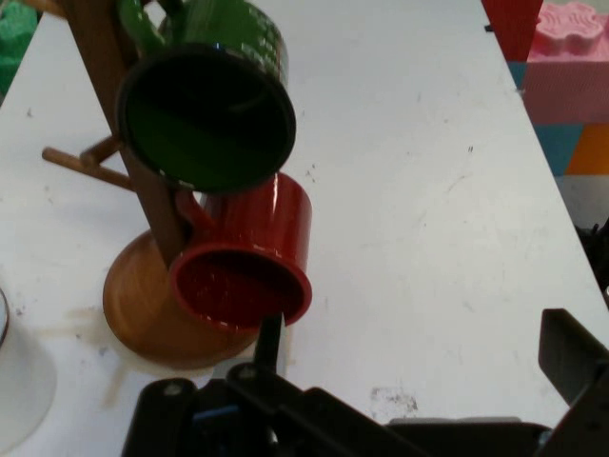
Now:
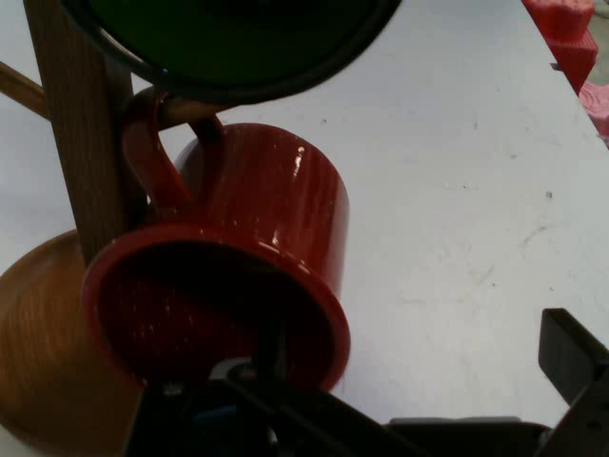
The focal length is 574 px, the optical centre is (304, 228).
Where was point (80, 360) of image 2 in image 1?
[168, 311]
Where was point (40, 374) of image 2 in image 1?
[148, 323]
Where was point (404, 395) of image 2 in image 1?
[365, 306]
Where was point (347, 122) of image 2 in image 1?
[321, 111]
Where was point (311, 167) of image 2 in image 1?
[281, 188]
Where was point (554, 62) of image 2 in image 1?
[487, 24]
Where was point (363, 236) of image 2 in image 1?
[336, 203]
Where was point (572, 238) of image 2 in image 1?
[484, 182]
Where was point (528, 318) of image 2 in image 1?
[447, 246]
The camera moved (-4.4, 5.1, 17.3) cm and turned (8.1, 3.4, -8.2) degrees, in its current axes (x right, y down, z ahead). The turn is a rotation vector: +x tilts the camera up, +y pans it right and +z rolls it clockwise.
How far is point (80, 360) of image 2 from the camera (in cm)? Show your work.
In image 1: (168, 311)
Lens distortion: small
Without the rotation = (168, 311) rotated by (-8.1, -3.4, 8.2) degrees = (110, 374)
Parallax in x = 110 - 80 = 30 px
Pixels from centre = 110 - 304 = -194 px
Depth = (focal length * move right - pixels from centre * move ahead) / parallax = (574 * (-4.4) - (-194) * 17.3) / 30 = (-2525.6 - (-3356.2)) / 30 = 830.6 / 30 = 27.7 cm
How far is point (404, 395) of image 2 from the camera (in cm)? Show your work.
In image 1: (365, 306)
Lens distortion: small
Without the rotation = (365, 306) rotated by (-8.1, -3.4, 8.2) degrees = (314, 396)
Parallax in x = 314 - 404 = -90 px
Pixels from centre = 314 - 304 = 10 px
Depth = (focal length * move right - pixels from centre * move ahead) / parallax = (574 * (-4.4) - 10 * 17.3) / (-90) = (-2525.6 - 173) / (-90) = -2698.6 / (-90) = 30.0 cm
